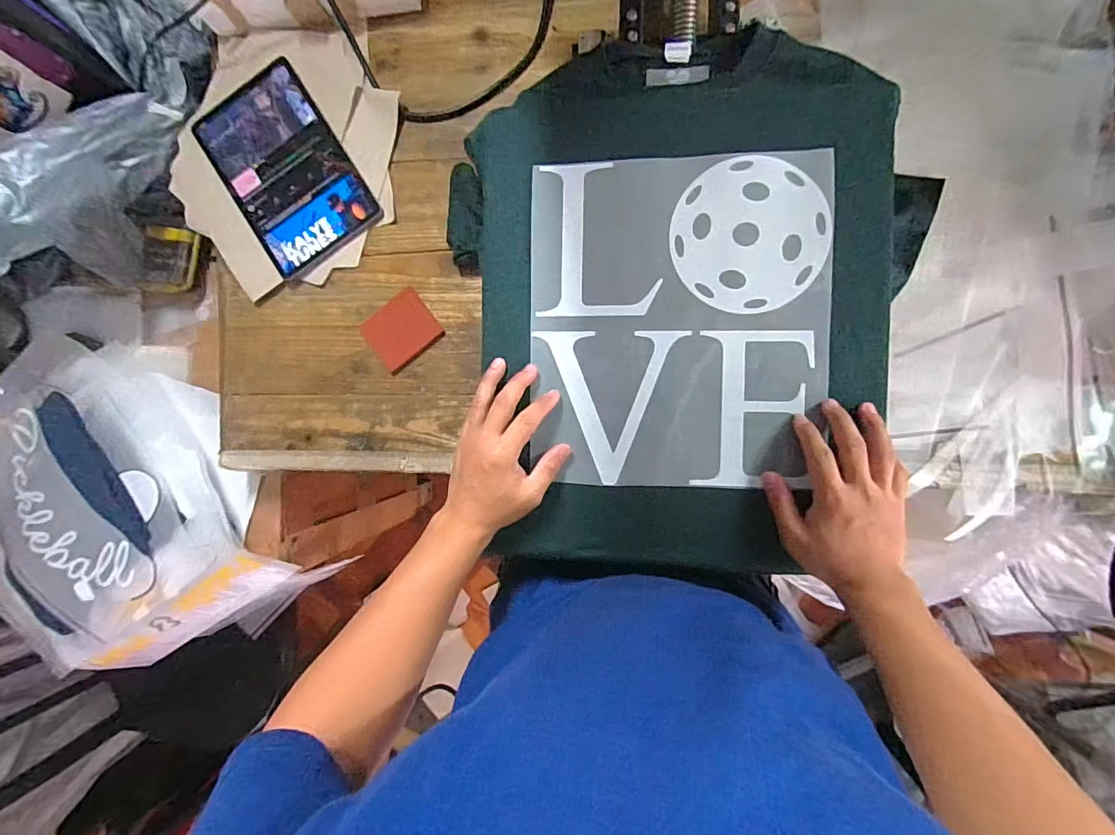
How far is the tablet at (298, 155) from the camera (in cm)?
61.9
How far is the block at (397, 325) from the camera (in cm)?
61.7
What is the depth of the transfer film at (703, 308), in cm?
46.2
